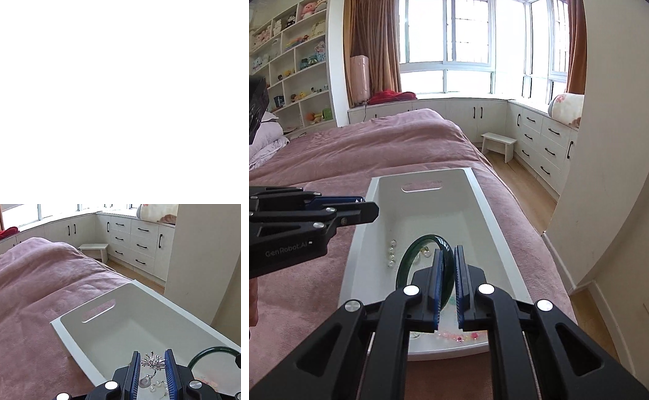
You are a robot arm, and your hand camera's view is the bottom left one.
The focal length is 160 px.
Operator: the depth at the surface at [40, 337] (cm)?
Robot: approximately 34 cm
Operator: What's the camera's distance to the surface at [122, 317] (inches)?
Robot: approximately 14 in
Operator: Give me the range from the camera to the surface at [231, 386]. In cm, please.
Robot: approximately 17 cm
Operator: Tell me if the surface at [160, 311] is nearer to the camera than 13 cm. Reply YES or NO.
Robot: NO
